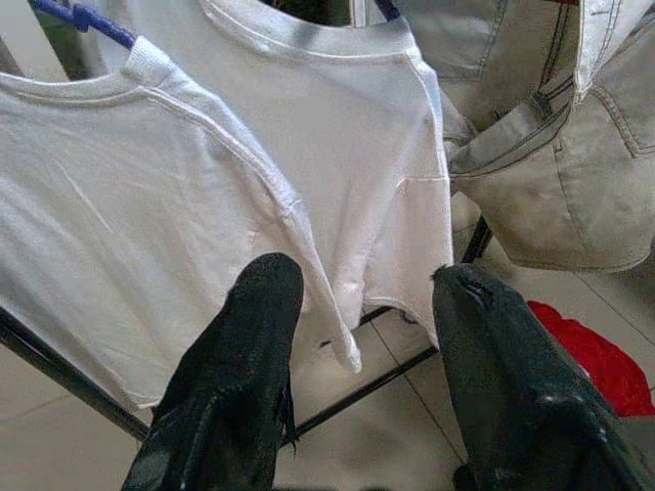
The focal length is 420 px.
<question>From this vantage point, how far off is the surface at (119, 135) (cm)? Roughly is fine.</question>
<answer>Approximately 27 centimetres.</answer>
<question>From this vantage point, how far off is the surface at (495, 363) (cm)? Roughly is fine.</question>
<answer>Approximately 7 centimetres.</answer>
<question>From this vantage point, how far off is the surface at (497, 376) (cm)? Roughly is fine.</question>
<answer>Approximately 7 centimetres.</answer>
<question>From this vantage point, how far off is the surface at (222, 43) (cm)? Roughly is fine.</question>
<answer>Approximately 32 centimetres.</answer>
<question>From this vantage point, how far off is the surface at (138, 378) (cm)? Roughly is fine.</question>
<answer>Approximately 47 centimetres.</answer>
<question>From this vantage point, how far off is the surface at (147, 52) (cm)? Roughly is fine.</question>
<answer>Approximately 22 centimetres.</answer>
